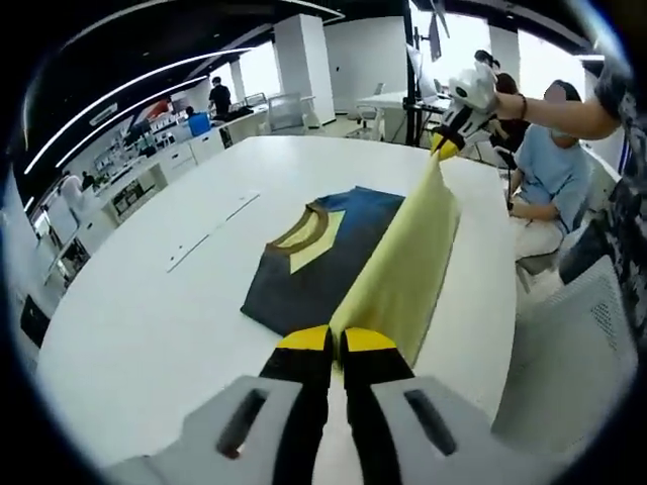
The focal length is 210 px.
Query: Is it the case that the point at (331, 72) is closer to the camera than the point at (201, 105)? Answer yes or no.
Result: Yes
Query: Is it the case that the point at (320, 223) is closer to the camera than the point at (399, 72)? Answer yes or no.
Result: Yes
Query: Is it the case that the point at (364, 107) is closer to the camera than the point at (454, 98)? Answer yes or no.
Result: No
Query: Estimate depth: the point at (289, 254).
Result: 0.33 meters
Query: Can you measure the point at (320, 223) to the point at (454, 98)?
Result: 0.34 meters
